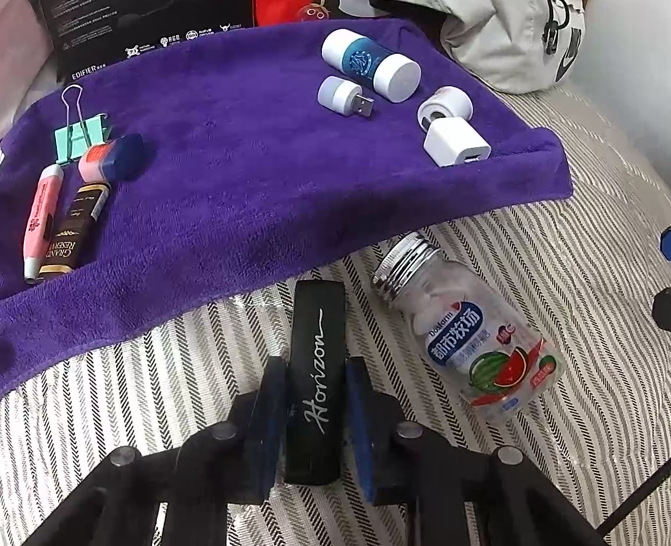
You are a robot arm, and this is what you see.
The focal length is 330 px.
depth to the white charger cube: 17cm
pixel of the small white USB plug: (x=347, y=97)
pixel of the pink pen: (x=40, y=223)
